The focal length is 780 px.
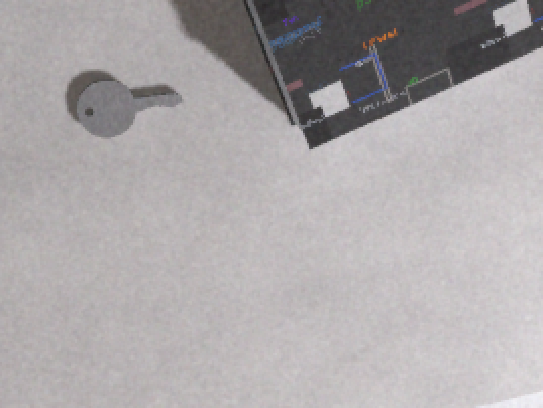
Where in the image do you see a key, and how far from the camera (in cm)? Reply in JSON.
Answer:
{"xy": [116, 106], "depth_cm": 35.1}

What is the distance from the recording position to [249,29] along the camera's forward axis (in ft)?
1.163

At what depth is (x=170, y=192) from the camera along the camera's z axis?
377 millimetres

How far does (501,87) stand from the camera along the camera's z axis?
39.2 centimetres

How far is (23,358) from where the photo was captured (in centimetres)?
39.6

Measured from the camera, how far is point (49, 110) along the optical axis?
348 mm

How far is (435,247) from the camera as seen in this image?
42.1cm

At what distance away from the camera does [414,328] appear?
43.9 centimetres
